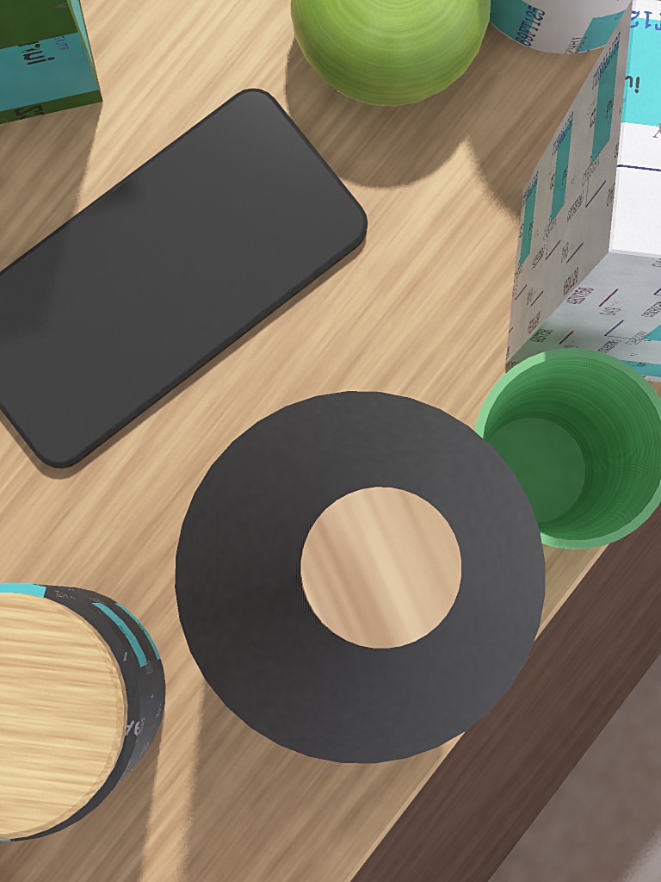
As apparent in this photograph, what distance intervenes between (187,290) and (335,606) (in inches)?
12.97

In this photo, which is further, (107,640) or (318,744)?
(107,640)

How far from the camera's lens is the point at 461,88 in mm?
621

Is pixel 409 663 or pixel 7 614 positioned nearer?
pixel 409 663

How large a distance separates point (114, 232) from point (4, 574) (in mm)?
138

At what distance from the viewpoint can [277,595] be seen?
322 millimetres

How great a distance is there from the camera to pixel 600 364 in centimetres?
52.2

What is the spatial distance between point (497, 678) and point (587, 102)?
0.674 feet

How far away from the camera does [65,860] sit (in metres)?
0.58

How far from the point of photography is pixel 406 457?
0.34 metres

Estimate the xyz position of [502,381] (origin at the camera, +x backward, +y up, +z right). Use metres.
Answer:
(-0.517, 0.020, 0.057)

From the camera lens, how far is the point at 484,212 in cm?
61.6

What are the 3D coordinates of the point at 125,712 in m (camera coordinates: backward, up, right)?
(-0.468, -0.082, -0.062)

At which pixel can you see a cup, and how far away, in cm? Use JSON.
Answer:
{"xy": [578, 444], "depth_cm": 60.2}

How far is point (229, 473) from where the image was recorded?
0.36 meters

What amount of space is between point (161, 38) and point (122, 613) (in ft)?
0.76

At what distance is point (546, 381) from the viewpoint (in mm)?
550

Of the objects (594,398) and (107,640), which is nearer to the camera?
(107,640)
